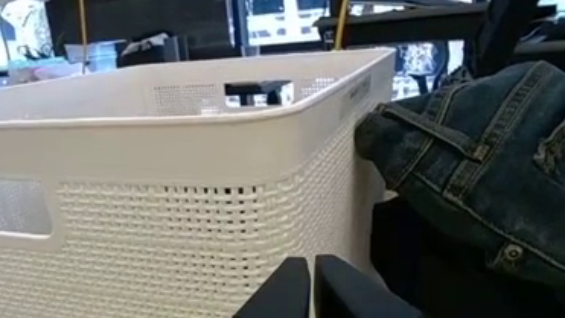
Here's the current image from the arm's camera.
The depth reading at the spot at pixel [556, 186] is 27.2 cm.
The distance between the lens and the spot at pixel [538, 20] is 107.2 cm.
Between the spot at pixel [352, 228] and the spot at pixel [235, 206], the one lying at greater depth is the spot at pixel [352, 228].
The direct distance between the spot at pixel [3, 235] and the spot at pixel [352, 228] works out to 20.2 cm.
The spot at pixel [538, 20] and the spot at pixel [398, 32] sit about 28.2 cm from each other.
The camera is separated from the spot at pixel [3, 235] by 22.4 cm.
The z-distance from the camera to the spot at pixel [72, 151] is 19.6 cm.
